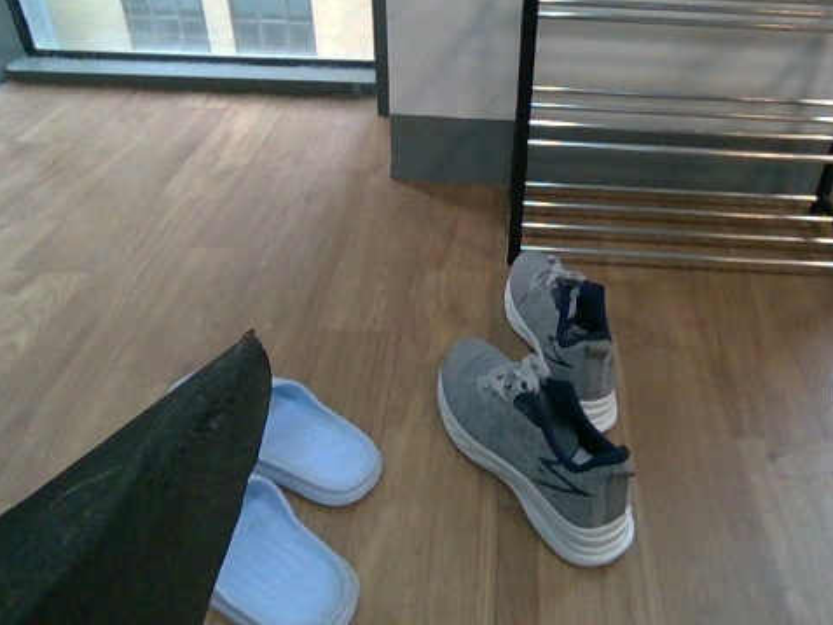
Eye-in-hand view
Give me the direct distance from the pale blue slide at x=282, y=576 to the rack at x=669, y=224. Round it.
72 cm.
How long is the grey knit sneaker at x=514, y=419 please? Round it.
26 cm.
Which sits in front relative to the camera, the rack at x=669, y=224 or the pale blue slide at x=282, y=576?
The pale blue slide.
